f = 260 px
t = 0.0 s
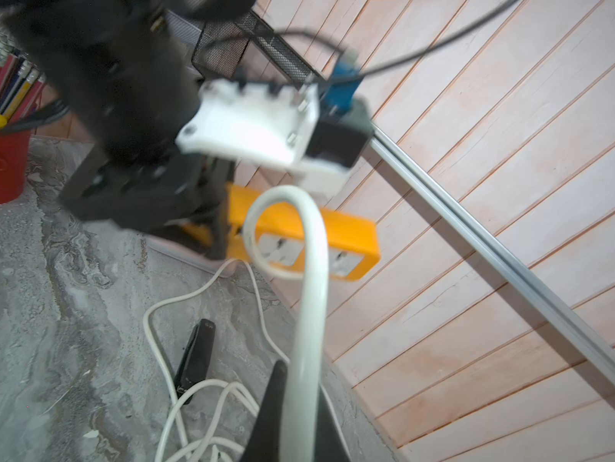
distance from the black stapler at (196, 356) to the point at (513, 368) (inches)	20.3
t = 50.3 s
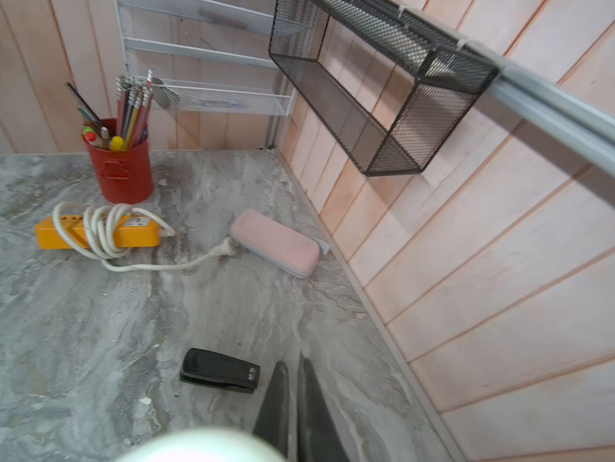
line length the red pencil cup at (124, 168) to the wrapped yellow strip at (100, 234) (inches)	4.8
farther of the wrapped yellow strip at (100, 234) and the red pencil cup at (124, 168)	red pencil cup
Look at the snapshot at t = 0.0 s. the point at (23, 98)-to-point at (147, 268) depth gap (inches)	4.9
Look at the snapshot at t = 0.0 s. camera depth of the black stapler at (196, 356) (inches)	14.0
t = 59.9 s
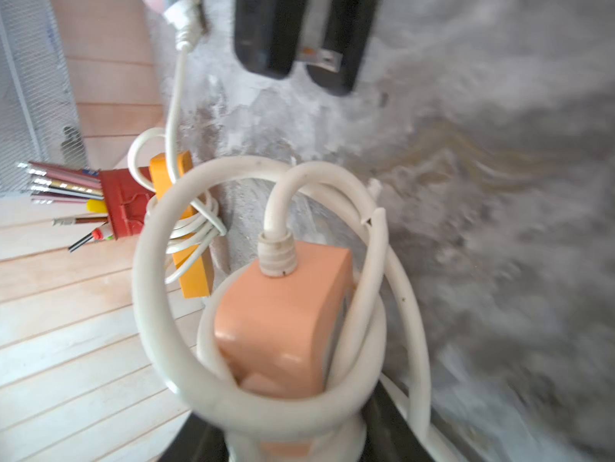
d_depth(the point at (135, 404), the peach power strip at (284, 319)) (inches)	19.5
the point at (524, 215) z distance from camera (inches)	2.9
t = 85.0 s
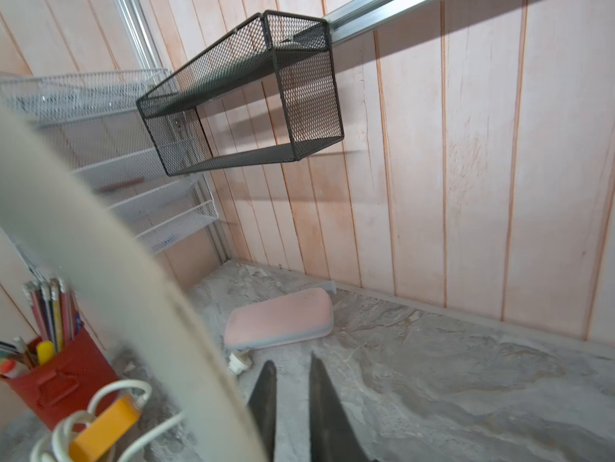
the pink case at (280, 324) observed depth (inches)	15.3
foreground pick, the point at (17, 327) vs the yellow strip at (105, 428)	yellow strip at (105, 428)
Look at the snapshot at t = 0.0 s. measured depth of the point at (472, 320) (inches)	18.7
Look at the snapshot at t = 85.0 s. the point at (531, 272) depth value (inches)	13.2
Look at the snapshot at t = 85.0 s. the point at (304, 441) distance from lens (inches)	11.0
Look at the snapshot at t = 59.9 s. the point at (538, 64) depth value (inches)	2.6
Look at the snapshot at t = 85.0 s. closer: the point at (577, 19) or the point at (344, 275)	point at (577, 19)
